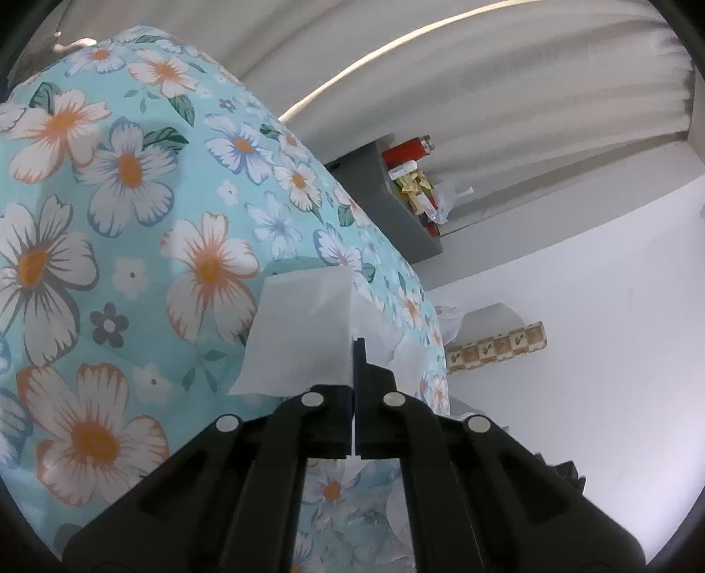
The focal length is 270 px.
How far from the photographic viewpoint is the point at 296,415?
0.071 m

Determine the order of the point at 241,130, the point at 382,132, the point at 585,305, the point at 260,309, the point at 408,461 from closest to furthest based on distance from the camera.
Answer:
1. the point at 408,461
2. the point at 260,309
3. the point at 241,130
4. the point at 382,132
5. the point at 585,305

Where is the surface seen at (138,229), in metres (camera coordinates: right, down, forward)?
(-0.094, -0.022, 0.089)

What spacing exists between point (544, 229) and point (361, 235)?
123.2 cm

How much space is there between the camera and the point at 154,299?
9.0cm

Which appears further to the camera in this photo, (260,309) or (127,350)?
(260,309)

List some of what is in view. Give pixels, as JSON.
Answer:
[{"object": "floral cloth", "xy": [110, 199]}, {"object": "white tissue", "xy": [304, 335]}]

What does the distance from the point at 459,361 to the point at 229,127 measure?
162.3cm

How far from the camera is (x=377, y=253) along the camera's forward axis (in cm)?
29.8

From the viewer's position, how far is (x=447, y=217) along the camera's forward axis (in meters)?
1.418

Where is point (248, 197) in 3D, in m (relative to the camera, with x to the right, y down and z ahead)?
(-0.068, -0.053, 0.159)

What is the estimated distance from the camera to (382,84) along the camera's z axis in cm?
67.8

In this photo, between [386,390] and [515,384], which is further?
[515,384]

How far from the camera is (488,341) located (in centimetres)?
142.4

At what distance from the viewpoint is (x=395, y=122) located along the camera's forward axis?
81.5cm

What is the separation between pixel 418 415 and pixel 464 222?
1448 mm

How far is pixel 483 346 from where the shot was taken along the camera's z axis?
1.436 meters

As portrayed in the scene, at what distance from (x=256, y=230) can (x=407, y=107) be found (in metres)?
0.851
